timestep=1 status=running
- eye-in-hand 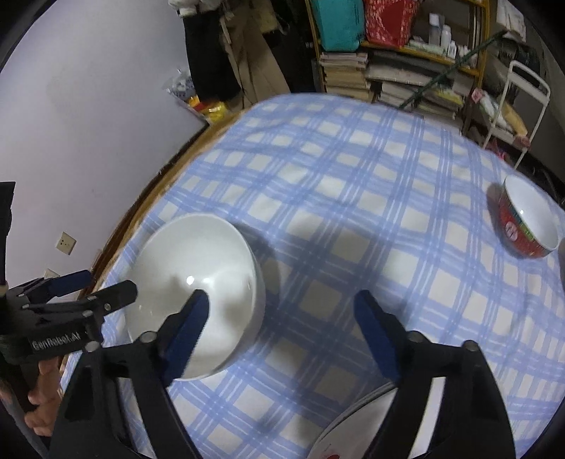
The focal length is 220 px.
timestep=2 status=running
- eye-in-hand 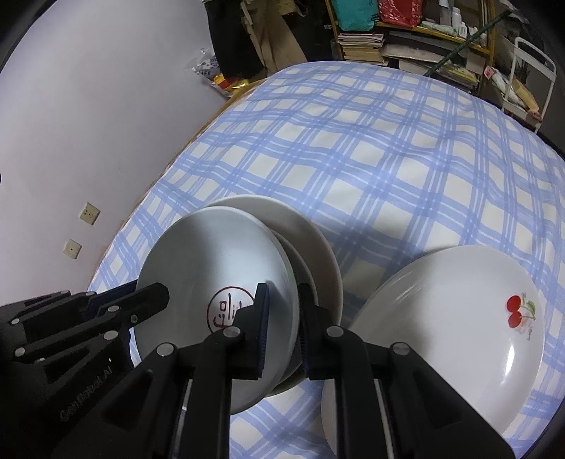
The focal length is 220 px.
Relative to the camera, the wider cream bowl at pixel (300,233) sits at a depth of 132 mm.
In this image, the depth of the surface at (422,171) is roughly 170 mm.
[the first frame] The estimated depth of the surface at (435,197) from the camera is 198 mm.
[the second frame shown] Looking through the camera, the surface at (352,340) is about 72 mm away.
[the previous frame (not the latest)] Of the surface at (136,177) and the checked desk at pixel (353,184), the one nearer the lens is the checked desk at pixel (353,184).
